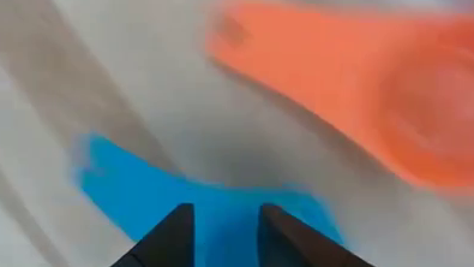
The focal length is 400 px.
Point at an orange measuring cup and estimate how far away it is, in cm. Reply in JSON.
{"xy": [451, 99], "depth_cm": 15.2}
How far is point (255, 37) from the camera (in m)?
0.16
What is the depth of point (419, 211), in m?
0.17
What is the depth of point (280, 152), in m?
0.18
